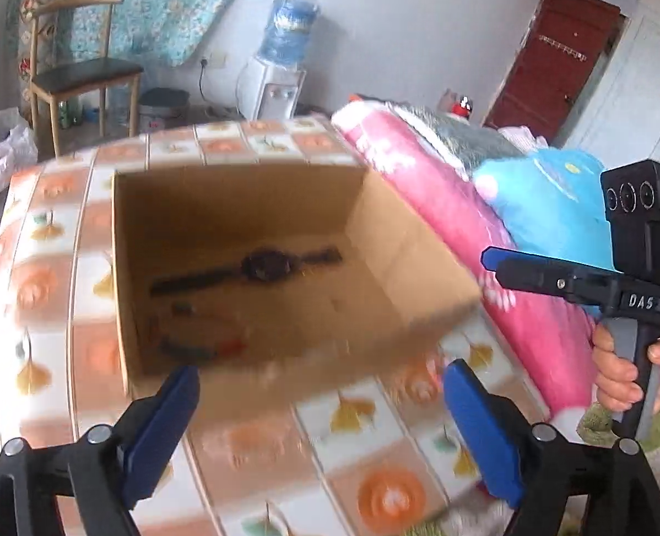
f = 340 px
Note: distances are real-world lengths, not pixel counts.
The distance separating the point at 535,45 and the point at 177,512 is roughly 348 cm.
The point at 454,15 sits 186 cm from the camera.
From the look of it, the point at 213,144 is 57 cm from the camera.
